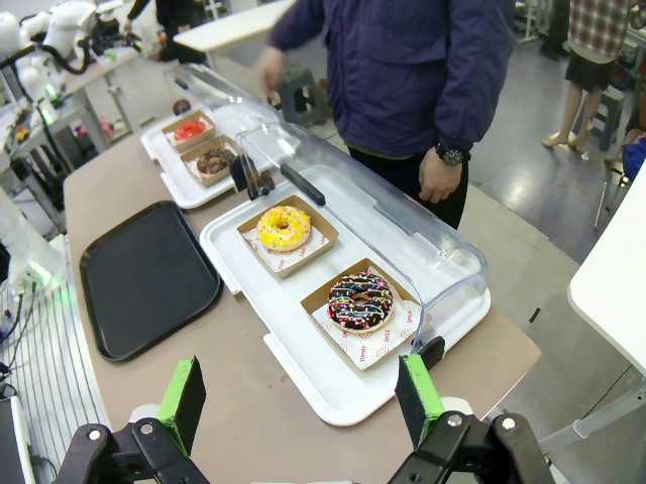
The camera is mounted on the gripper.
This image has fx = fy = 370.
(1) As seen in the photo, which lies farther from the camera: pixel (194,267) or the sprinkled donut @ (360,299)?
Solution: pixel (194,267)
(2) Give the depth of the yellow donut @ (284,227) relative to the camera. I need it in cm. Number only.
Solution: 64.2
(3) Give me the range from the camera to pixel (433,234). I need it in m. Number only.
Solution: 0.434
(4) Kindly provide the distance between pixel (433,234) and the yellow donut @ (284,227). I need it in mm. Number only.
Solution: 292
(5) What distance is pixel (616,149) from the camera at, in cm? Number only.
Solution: 199.5
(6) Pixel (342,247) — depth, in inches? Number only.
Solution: 24.4
